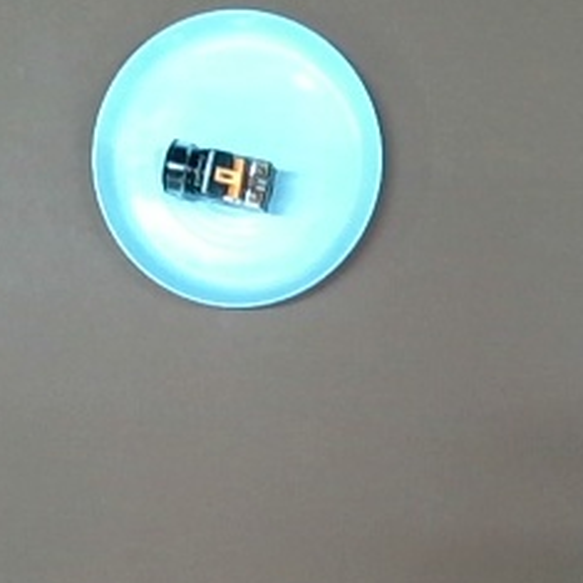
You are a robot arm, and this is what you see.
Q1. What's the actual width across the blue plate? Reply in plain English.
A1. It's about 184 mm across.

